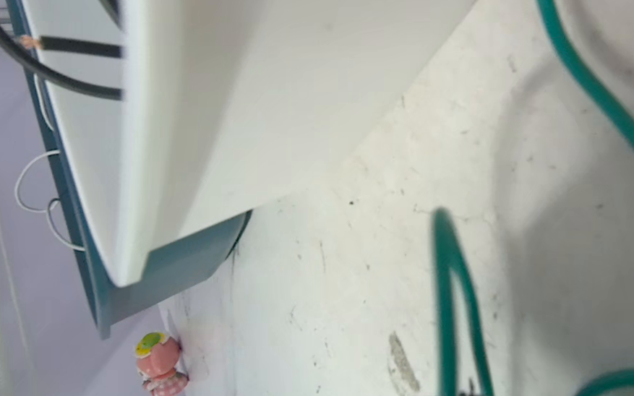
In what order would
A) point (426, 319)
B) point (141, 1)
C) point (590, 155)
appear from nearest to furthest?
point (141, 1), point (590, 155), point (426, 319)

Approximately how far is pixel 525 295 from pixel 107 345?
0.643m

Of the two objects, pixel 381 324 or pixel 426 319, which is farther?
pixel 381 324

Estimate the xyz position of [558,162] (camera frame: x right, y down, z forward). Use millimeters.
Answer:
(45, -6, 84)

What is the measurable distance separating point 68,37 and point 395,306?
134mm

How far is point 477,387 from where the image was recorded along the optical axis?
0.124 meters

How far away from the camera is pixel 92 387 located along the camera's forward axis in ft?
2.132

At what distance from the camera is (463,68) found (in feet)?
0.330

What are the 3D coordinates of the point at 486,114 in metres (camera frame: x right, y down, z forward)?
(0.036, -0.017, 0.098)

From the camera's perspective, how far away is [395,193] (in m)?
0.137

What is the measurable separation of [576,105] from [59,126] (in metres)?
0.154

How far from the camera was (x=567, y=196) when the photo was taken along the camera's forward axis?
85 millimetres

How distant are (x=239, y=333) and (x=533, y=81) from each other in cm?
27.8

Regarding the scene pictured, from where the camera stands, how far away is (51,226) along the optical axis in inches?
27.03

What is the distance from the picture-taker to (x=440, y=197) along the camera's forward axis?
12.0 cm

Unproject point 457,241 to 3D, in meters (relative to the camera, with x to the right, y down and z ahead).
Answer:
(0.035, 0.010, 0.117)

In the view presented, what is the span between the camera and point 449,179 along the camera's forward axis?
0.375 ft

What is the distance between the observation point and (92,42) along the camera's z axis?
0.180 meters

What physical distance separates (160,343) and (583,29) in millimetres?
538

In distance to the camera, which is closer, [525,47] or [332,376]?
[525,47]

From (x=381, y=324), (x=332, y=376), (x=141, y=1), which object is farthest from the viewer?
(x=332, y=376)

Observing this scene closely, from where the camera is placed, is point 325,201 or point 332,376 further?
point 332,376

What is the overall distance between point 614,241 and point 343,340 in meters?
0.132
